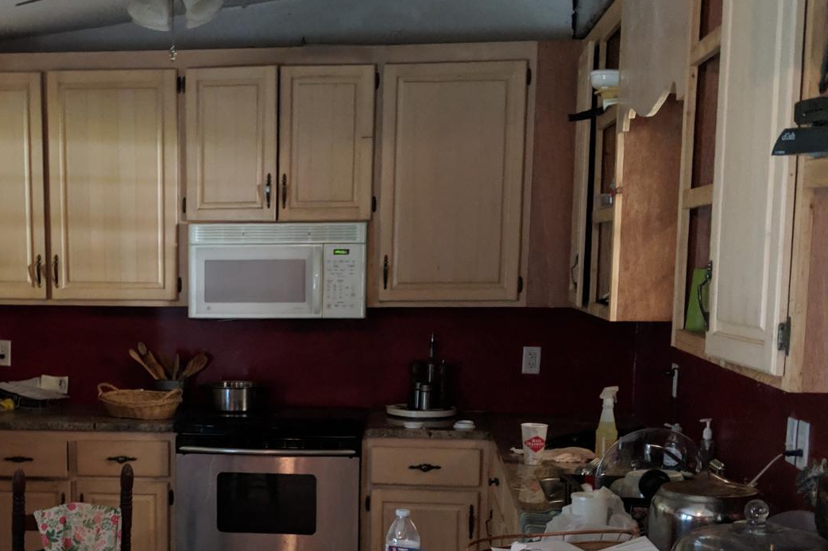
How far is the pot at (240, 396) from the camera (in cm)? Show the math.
Edge pixels: (211, 398), (263, 398)
Real size: about 23.0 cm
Size in pixels = 263 - 211 = 52 px
Focal length: about 1240 px
Distance from the camera = focal length * real size / size in pixels = 1240 * 23.0 / 52 = 548.5 cm
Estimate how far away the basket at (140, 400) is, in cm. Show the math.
Edge pixels: (98, 398), (182, 402)
Real size: about 36.0 cm
Size in pixels = sqrt((182 - 98)^2 + (402 - 398)^2) = 84 px
Distance from the camera = focal length * real size / size in pixels = 1240 * 36.0 / 84 = 531.4 cm
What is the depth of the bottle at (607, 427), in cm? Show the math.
Edge pixels: (606, 387), (602, 459)
Real size: about 24.4 cm
Size in pixels = sqrt((606 - 602)^2 + (459 - 387)^2) = 72 px
Distance from the camera = focal length * real size / size in pixels = 1240 * 24.4 / 72 = 420.2 cm
